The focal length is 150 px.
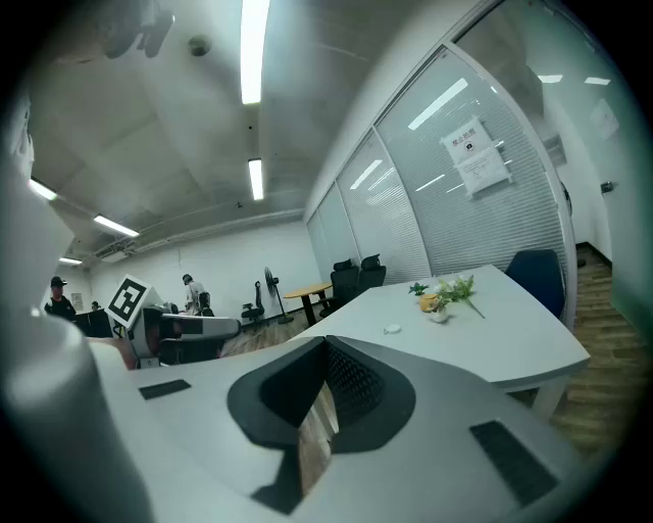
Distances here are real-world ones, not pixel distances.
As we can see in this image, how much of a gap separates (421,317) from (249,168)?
290.4 centimetres

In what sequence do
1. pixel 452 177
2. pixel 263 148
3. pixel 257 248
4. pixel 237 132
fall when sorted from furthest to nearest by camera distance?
pixel 257 248
pixel 263 148
pixel 237 132
pixel 452 177

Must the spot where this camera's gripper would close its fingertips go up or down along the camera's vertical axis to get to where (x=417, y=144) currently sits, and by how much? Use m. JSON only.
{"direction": "up", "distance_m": 1.051}

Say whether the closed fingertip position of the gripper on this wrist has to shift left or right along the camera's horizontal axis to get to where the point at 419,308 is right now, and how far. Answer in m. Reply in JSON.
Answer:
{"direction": "right", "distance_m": 0.449}

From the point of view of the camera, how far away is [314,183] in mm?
3231

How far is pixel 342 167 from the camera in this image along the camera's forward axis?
210.8 cm

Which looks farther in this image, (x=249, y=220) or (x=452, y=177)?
(x=249, y=220)

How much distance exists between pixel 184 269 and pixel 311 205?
12.775ft

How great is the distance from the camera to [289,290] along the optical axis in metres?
4.17

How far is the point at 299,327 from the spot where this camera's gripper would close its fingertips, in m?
3.27

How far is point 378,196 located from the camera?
5.533 ft

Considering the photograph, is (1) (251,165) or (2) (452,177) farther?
(1) (251,165)

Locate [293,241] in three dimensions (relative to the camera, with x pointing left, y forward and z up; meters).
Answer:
(0.941, 4.505, 0.548)

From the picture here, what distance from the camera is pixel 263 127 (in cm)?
193.6

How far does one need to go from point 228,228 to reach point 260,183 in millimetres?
2009

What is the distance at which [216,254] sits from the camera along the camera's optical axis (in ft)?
12.26

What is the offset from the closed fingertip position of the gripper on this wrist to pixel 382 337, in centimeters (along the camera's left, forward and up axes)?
(-21.9, 41.2, -23.5)

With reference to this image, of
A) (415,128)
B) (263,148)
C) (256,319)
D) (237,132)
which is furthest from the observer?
(256,319)

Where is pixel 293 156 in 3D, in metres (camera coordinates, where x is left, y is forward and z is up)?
(0.644, 2.765, 2.102)

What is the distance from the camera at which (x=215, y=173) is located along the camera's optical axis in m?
2.53

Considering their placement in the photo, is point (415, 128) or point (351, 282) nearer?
point (415, 128)

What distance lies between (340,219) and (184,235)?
413.7cm

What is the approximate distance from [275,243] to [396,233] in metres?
3.53

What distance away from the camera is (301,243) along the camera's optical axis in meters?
4.57

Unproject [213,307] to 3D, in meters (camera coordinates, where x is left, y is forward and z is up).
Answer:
(2.911, 3.431, -1.256)

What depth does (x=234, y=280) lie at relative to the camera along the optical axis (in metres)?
3.76

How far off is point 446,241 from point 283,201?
3962 mm
